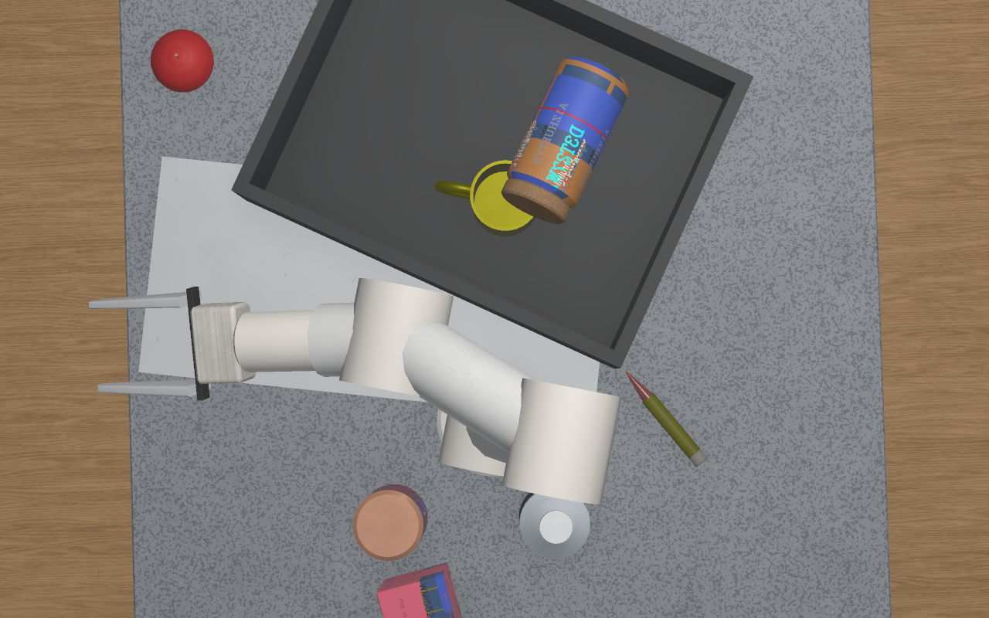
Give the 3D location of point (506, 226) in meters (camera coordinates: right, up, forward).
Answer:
(0.012, 0.081, 2.155)

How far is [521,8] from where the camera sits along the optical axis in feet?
7.107

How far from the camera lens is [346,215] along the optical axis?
7.087 ft

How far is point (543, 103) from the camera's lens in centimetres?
203.6

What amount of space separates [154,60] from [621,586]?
2.255 ft

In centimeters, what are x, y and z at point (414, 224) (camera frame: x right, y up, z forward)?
(-7.9, 8.4, 216.0)

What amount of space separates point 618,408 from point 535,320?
25.8 cm

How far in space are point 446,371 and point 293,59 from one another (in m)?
0.392

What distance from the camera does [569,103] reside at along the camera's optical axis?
201.8 centimetres

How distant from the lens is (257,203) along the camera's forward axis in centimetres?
208.6

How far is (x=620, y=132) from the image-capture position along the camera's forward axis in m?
2.162

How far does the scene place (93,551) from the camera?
9.991 ft

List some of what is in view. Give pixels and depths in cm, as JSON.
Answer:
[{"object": "bottle", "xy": [553, 525], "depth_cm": 199.3}, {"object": "jar", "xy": [565, 139], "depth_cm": 201.1}]

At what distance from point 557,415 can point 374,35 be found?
56.5cm

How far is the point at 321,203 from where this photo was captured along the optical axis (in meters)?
2.161
